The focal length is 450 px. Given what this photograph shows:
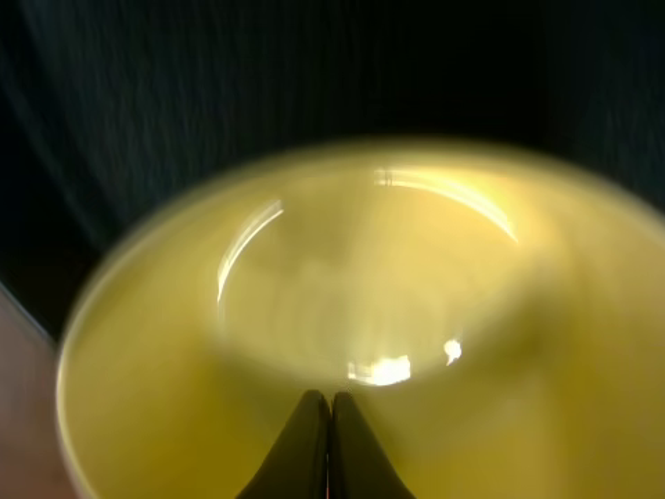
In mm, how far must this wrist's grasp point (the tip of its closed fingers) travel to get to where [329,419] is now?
13

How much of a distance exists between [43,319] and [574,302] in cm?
12.9

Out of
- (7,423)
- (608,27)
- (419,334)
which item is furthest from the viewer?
(7,423)

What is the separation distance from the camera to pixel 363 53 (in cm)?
9.6

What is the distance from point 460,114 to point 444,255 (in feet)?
0.108

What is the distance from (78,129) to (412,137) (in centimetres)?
8.0

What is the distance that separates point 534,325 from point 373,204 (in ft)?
0.164

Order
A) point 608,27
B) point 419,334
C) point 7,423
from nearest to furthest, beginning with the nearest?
point 608,27 → point 419,334 → point 7,423

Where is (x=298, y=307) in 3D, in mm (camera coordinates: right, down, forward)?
(-9, 15, 120)

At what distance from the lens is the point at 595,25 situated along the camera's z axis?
91 mm

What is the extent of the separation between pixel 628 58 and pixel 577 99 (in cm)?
1.2

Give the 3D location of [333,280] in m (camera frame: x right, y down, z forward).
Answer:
(0.000, 0.008, 0.115)

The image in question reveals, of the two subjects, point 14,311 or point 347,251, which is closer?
point 347,251

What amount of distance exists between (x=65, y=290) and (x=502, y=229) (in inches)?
4.31

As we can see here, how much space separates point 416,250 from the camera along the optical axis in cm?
11.0

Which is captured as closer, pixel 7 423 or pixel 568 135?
pixel 568 135

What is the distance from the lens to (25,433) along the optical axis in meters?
0.164

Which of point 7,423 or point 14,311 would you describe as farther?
point 7,423

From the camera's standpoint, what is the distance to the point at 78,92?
0.338ft

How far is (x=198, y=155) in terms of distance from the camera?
10.8 centimetres

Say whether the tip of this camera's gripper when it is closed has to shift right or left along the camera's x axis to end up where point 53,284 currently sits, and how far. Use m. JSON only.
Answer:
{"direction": "left", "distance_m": 0.068}

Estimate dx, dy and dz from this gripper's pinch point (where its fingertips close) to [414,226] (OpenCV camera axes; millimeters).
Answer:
(21, -40, 13)

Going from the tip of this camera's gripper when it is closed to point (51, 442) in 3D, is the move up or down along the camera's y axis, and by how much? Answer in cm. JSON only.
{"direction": "down", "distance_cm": 3.8}

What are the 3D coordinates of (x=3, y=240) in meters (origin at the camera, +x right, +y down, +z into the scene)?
(-0.077, -0.002, 0.103)

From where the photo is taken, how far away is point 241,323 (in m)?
0.122

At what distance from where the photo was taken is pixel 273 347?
0.410 feet

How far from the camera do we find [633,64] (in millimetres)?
94
